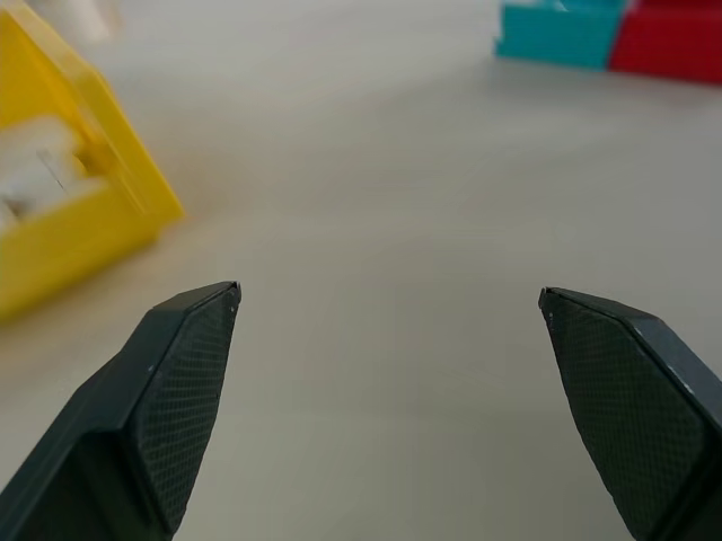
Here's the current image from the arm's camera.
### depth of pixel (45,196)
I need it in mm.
218

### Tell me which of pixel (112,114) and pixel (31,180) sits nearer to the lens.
pixel (112,114)

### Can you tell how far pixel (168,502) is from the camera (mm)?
65

